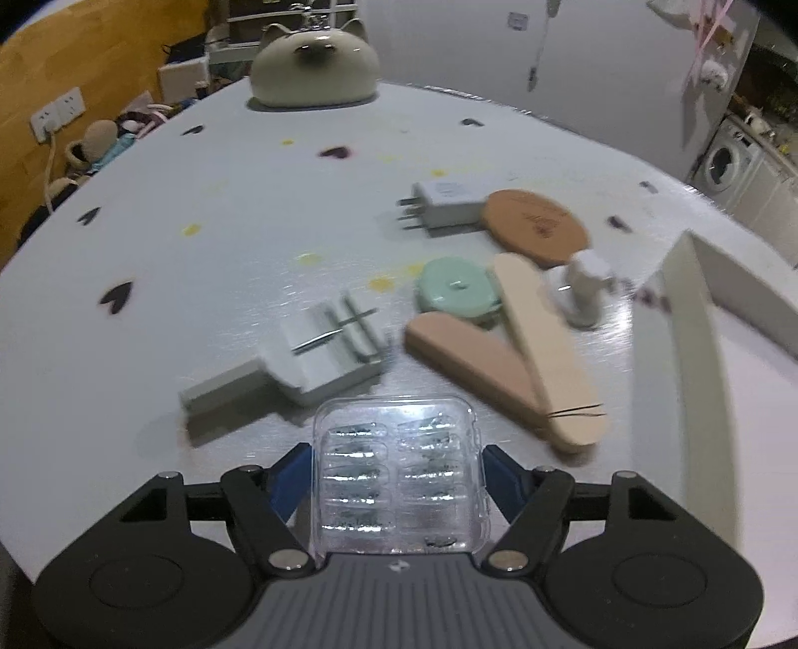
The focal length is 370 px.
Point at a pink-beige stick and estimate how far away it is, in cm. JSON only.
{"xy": [464, 365], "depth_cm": 18.8}
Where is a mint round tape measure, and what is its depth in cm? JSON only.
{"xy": [456, 290], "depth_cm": 21.5}
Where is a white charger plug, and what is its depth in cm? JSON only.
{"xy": [444, 202], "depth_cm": 24.7}
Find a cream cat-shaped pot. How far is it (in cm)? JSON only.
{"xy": [314, 68], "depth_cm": 33.8}
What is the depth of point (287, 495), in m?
0.107
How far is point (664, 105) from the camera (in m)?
0.671
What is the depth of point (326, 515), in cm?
12.6
